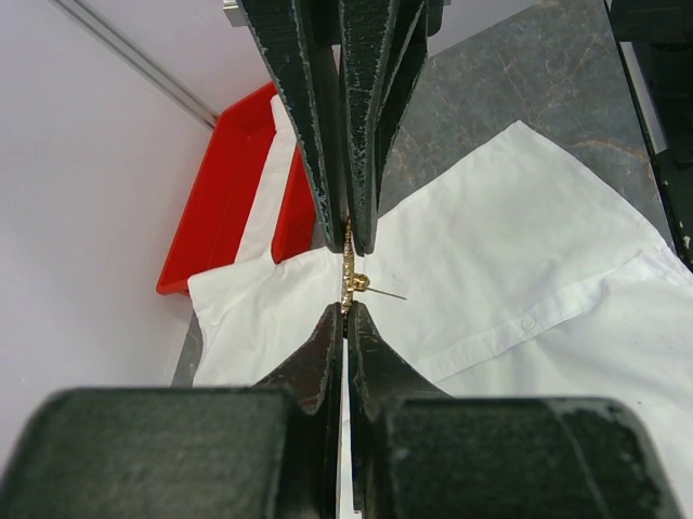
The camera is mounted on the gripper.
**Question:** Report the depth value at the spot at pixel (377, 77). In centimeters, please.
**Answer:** 10.7 cm

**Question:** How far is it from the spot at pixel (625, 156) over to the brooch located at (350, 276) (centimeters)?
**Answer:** 40.9 cm

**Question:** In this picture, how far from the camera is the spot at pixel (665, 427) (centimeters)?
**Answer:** 30.4 cm

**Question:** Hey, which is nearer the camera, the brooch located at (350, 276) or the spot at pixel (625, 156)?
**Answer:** The brooch located at (350, 276)

